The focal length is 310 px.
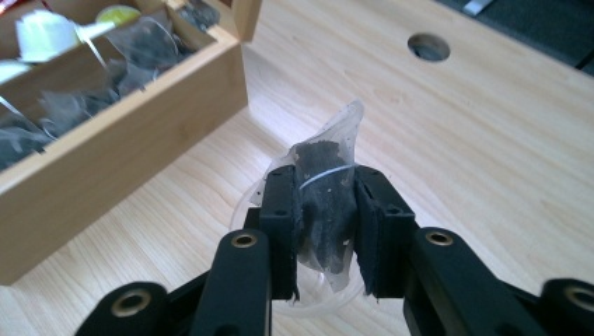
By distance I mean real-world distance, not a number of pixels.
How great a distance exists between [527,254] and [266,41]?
0.32 meters

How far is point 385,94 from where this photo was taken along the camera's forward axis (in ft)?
1.03

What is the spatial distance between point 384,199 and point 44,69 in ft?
0.83

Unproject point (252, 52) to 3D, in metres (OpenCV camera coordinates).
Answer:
(-0.048, -0.126, 0.332)

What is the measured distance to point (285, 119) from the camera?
0.956ft

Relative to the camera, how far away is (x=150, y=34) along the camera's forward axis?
0.774 feet

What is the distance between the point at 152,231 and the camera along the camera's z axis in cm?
23.3

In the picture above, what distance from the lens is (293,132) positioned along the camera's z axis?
285 millimetres

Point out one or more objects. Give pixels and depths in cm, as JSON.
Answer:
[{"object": "tea box", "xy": [119, 160], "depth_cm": 21.6}]

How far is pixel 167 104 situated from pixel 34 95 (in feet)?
0.32

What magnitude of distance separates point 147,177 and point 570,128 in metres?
0.41

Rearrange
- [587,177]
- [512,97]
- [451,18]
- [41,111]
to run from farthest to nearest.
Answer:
[451,18] > [512,97] > [587,177] > [41,111]

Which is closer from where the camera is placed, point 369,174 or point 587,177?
point 369,174

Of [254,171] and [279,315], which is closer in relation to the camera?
[279,315]

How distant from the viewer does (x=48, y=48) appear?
23.3 centimetres

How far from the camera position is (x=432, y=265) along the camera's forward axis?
6.1 centimetres

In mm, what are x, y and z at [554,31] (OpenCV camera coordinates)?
(1166, -618, 1370)

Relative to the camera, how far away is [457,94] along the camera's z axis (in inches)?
12.54
